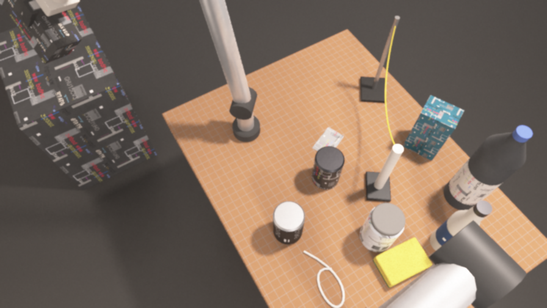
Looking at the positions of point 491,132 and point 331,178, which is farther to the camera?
point 491,132

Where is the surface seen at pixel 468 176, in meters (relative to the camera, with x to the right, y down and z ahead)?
(0.451, 0.053, 0.925)

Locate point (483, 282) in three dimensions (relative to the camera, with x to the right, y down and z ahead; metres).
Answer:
(0.243, 0.148, 0.464)

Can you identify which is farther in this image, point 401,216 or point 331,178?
point 331,178

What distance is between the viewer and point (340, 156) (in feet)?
3.239

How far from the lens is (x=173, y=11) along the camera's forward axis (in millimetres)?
2395

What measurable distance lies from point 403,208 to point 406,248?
0.396ft

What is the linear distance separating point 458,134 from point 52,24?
1773mm

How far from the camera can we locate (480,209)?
789mm

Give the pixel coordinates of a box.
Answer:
(433, 128)

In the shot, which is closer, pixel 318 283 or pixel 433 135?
pixel 318 283

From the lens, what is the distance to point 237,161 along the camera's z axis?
110.8cm

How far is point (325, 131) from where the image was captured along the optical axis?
115.2cm

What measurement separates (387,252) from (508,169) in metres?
0.319

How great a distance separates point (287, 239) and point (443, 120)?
1.559ft

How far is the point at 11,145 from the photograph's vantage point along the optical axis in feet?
6.380

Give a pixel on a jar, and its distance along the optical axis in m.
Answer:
[382,227], 0.873 m

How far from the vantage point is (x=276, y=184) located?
1.072 m

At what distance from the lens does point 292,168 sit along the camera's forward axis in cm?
109.5

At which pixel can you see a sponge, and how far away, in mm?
[402, 262], 935 mm
